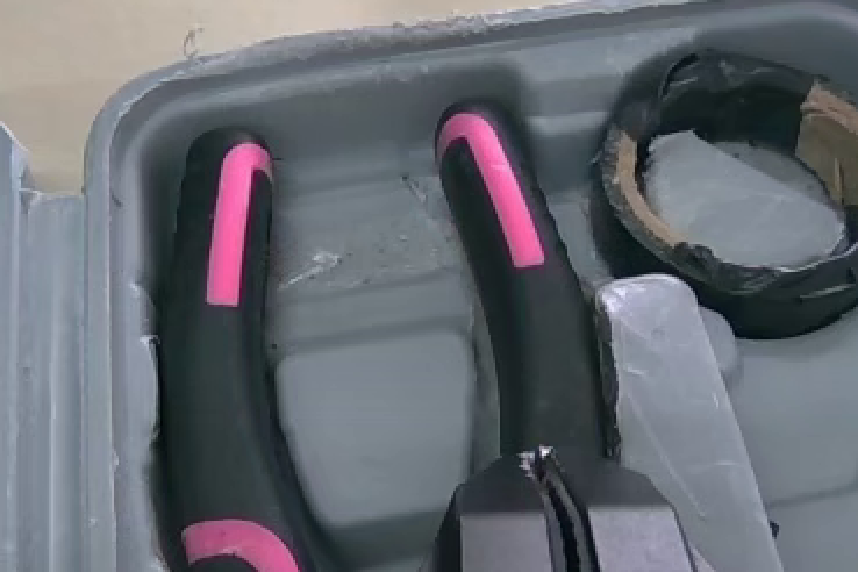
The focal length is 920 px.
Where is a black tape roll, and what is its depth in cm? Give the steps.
Location: (717, 96)
Endpoints: (665, 77), (855, 303)
Size in the image = √((855 − 665)² + (303 − 77)²) = 295 px
Physical size ≈ 4.1 cm
Distance = focal length × physical size / size in the image = 920 × 4.1 / 295 = 12.8 cm
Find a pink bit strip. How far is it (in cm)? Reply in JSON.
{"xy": [463, 126], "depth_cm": 12.8}
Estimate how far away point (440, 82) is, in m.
0.133
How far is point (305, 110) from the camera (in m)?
0.131
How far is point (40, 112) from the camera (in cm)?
14.8
